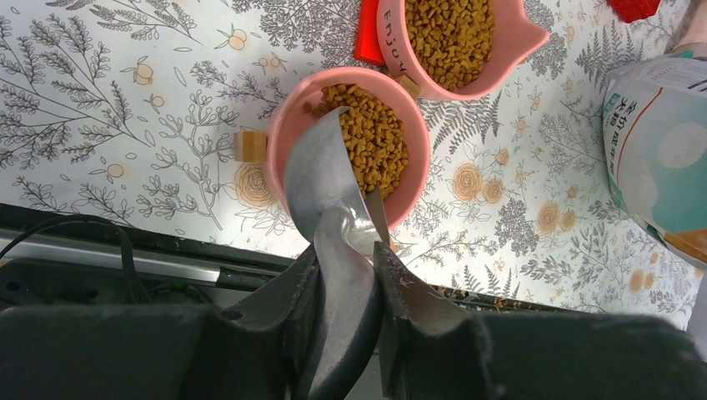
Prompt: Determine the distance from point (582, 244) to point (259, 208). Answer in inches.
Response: Estimated: 17.3 inches.

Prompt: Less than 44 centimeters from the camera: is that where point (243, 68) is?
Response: yes

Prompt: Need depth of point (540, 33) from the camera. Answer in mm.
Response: Approximately 290 millimeters.

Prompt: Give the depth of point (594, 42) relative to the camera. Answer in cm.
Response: It's roughly 43.8 centimeters from the lens.

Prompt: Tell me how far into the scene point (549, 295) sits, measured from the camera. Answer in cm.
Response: About 46.9 centimeters from the camera.

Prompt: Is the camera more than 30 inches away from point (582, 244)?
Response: no

